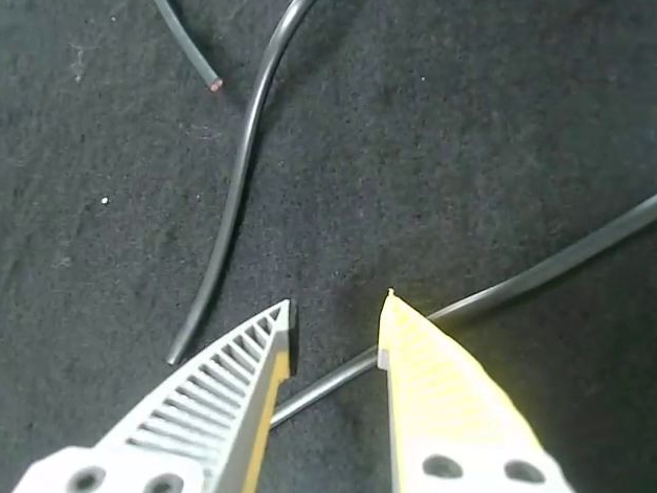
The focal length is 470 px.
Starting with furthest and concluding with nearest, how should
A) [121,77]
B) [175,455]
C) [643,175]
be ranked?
[121,77]
[643,175]
[175,455]

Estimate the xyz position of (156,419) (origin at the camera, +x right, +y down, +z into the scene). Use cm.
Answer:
(-3.1, 3.1, 8.5)

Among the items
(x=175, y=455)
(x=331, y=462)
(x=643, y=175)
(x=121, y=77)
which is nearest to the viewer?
(x=175, y=455)

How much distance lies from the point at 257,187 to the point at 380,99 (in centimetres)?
4.5

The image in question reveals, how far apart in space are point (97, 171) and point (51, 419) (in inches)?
3.50

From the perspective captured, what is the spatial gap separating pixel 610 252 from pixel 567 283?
1.2 centimetres

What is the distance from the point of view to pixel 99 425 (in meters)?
0.161

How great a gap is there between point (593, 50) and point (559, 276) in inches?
2.24

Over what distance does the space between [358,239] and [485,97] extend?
51 millimetres

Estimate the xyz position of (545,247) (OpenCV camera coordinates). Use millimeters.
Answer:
(55, 0, 122)

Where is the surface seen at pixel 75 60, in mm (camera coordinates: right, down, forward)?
(-90, -66, 167)

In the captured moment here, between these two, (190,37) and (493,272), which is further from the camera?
(190,37)

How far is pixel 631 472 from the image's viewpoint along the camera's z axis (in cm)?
11.5

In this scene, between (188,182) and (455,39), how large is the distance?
3.55 inches

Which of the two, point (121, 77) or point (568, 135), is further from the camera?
point (121, 77)

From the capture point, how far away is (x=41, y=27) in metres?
0.172

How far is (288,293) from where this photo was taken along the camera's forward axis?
0.467ft

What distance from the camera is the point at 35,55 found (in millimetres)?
173

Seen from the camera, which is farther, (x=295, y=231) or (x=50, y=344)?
(x=50, y=344)

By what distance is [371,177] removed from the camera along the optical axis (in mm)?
136

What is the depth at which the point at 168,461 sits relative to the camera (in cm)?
7.3

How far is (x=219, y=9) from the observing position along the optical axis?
0.494 ft

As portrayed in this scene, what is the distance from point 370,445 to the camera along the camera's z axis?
0.134 metres
